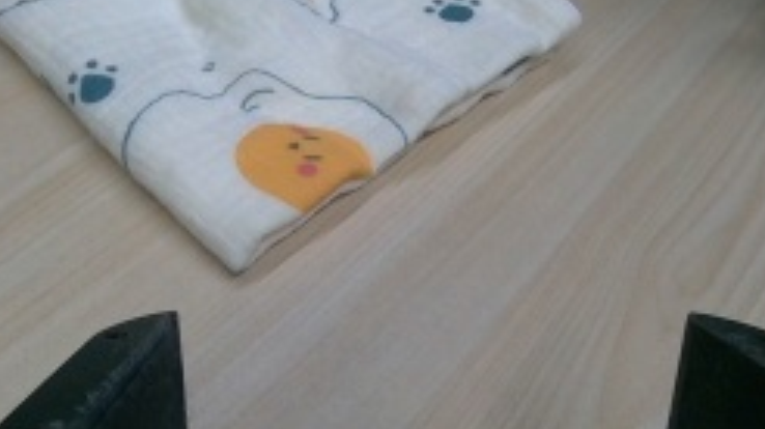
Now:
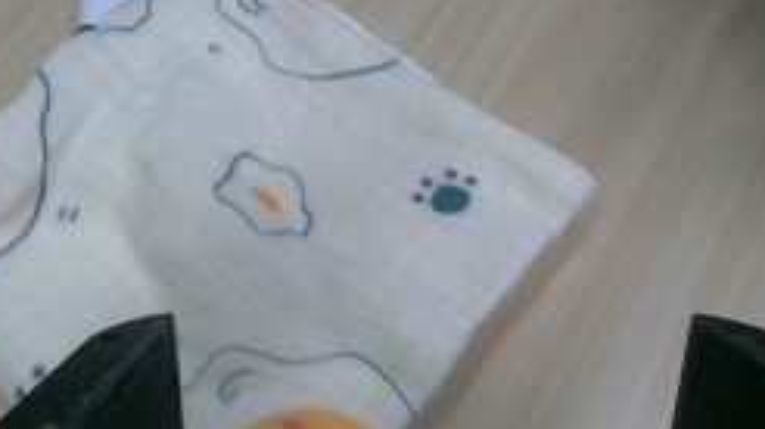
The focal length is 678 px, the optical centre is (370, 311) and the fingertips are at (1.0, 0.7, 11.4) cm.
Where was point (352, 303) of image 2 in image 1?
[365, 58]
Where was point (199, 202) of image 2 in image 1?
out of view
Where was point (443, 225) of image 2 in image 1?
[448, 28]
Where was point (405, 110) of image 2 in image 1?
out of view
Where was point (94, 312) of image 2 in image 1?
[146, 39]
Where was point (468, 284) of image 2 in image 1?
[464, 64]
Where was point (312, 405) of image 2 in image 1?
[319, 126]
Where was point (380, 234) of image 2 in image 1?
[395, 28]
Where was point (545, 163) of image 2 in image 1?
out of view
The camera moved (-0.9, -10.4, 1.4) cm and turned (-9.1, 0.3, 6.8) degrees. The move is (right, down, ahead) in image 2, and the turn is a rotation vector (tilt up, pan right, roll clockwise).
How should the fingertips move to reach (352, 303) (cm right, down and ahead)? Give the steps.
In image 1: (365, 58)
Lens distortion: small
Without the rotation = (365, 58) rotated by (9.1, -0.3, -6.8) degrees = (322, -71)
Parallax in y = -71 - 303 = -374 px
Pixels from centre = -71 - 311 = -382 px
Depth = (focal length * move down - pixels from centre * move ahead) / parallax = (678 * (-10.4) - (-382) * 1.4) / (-374) = (-7051.2 - (-534.8)) / (-374) = -6516.4 / (-374) = 17.4 cm
Right of the camera = (x - centre x) * depth / focal length = (352 - 370) * 17.4 / 678 = -0.5 cm
Down from the camera = (y - centre y) * depth / focal length = (303 - 311) * 17.4 / 678 = -0.2 cm
From the fingertips = (right, down, depth) - fingertips = (-0.5, -0.2, 17.4) - (1.0, 0.7, 11.4) = (-1.5, -0.9, 6.0) cm
Between the fingers? no
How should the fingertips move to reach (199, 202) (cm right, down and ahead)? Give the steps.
In image 1: out of view, so can't triangulate
Estimated depth ~ 17.9 cm
Right of the camera = (x - centre x) * depth / focal length = (199 - 370) * 17.9 / 678 = -4.5 cm
Down from the camera = (y - centre y) * depth / focal length = (202 - 311) * 17.9 / 678 = -2.9 cm
From the fingertips = (right, down, depth) - fingertips = (-4.5, -2.9, 17.9) - (1.0, 0.7, 11.4) = (-5.5, -3.6, 6.5) cm
Between the fingers? no
